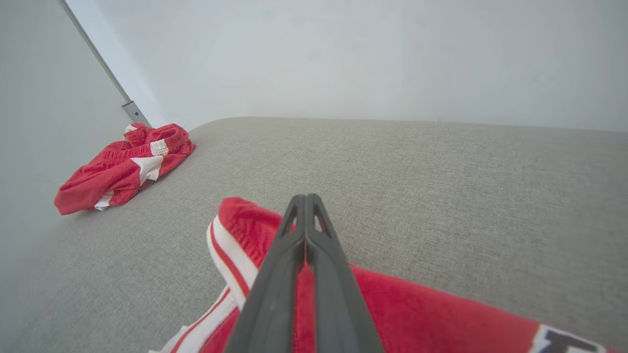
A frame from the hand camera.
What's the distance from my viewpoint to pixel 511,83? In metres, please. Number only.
0.323
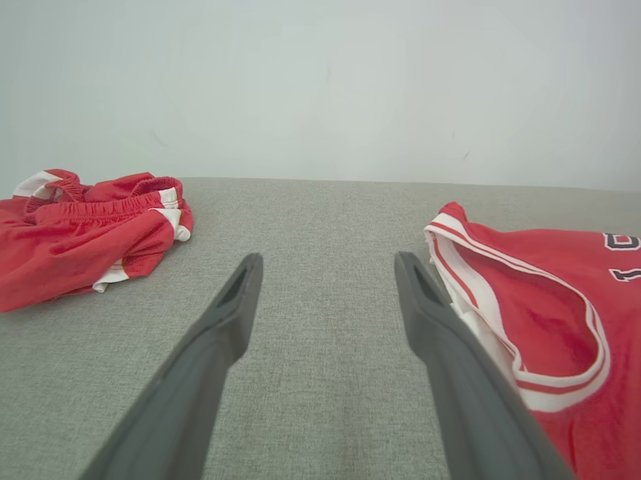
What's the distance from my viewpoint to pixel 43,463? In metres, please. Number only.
0.157
